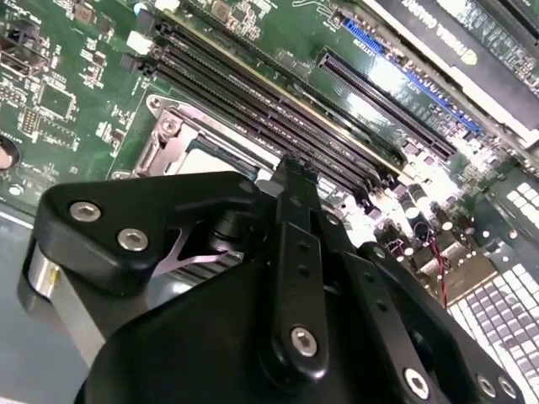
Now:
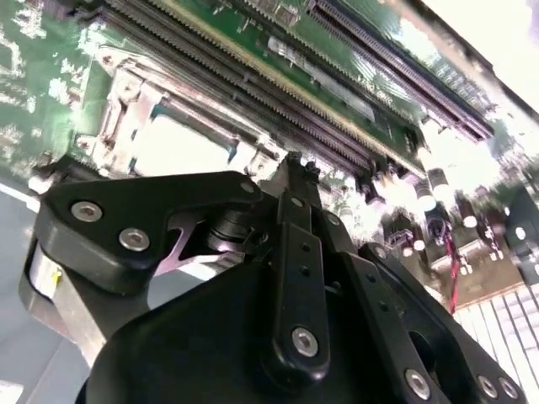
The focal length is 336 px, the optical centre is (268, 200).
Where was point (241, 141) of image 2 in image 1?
[261, 168]
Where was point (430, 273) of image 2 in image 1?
[419, 276]
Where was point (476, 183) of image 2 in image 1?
[447, 194]
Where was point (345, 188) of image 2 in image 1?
[345, 206]
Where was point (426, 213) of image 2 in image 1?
[411, 221]
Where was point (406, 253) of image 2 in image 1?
[399, 259]
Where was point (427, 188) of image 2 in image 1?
[410, 201]
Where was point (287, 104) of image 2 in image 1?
[301, 136]
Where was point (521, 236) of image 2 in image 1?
[487, 236]
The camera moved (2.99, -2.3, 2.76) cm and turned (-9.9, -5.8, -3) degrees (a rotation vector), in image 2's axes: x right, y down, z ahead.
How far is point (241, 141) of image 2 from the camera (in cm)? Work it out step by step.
Match in image 1: (261, 168)
Lens distortion: small
Corrected for the turn = (261, 168) rotated by (9.9, 5.8, 3) degrees = (299, 108)
Shift in x = 299 − 241 = 58 px
Pixels from centre = 299 − 268 = 31 px
Depth = (focal length × move right − pixels from centre × move ahead) ÷ shift = (336 × 2.99 − 31 × 2.76) ÷ 58 = (1004.64 − 85.56) ÷ 58 = 919.08 ÷ 58 = 15.8 cm
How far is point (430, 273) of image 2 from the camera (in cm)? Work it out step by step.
Match in image 1: (419, 276)
Lens distortion: small
Corrected for the turn = (419, 276) rotated by (9.9, 5.8, 3) degrees = (454, 228)
Shift in y = 228 − 273 = -45 px
Pixels from centre = 228 − 200 = 28 px
Depth = (focal length × move down − pixels from centre × move ahead) ÷ shift = (336 × (-2.3) − 28 × 2.76) ÷ (-45) = (-772.8 − 77.28) ÷ (-45) = -850.08 ÷ (-45) = 18.9 cm
